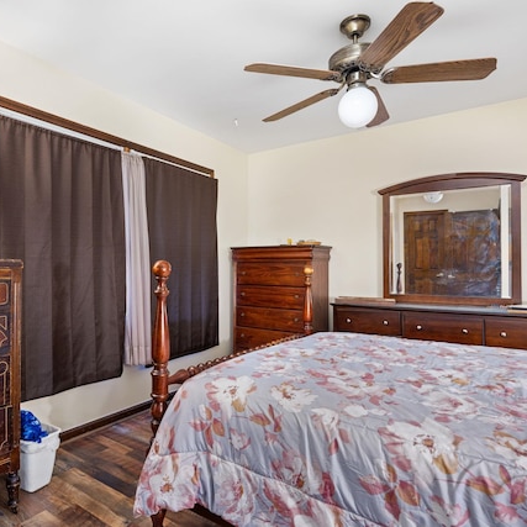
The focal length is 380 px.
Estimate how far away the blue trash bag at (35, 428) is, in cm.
209.4
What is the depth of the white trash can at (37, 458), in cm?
200.0
